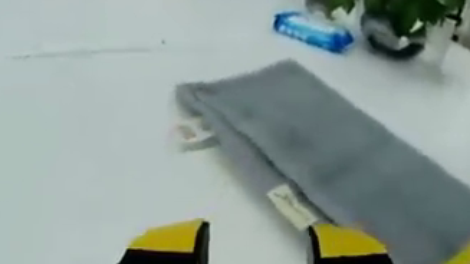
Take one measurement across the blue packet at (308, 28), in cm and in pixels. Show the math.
Actual span ≈ 17.2 cm
Endpoints: (275, 16), (349, 44)
Span in the image = sqrt((349 - 275)^2 + (44 - 16)^2) = 79 px
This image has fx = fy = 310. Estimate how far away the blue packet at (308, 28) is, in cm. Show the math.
Depth = focal length * actual span / span in the image = 310 * 17.2 / 79 = 67.5 cm
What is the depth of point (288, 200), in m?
0.211
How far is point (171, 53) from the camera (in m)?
0.427
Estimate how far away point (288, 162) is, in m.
0.245
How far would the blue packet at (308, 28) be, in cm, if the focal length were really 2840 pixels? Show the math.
Depth = focal length * actual span / span in the image = 2840 * 17.2 / 79 = 618.3 cm
